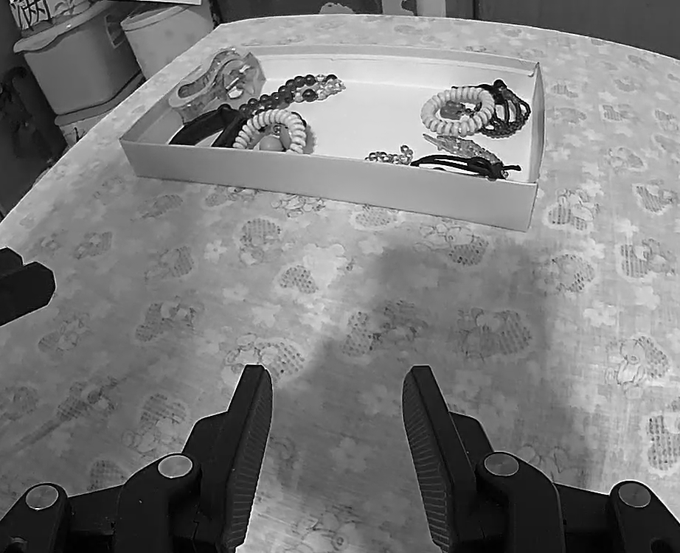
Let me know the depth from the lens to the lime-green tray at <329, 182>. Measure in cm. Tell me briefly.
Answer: Somewhere near 25.0 centimeters.
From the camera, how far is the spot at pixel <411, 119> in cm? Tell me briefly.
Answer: The depth is 30.3 centimeters.
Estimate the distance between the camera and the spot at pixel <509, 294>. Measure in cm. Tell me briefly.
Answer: The camera is 20.5 centimeters from the spot at pixel <509, 294>.
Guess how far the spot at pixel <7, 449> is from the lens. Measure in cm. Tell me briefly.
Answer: The camera is 18.0 centimeters from the spot at pixel <7, 449>.
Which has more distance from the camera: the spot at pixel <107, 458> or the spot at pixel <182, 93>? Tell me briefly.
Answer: It would be the spot at pixel <182, 93>.
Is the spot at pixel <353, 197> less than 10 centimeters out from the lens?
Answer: No.
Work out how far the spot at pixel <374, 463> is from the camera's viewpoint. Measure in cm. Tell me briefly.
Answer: I'd estimate 16.5 centimeters.
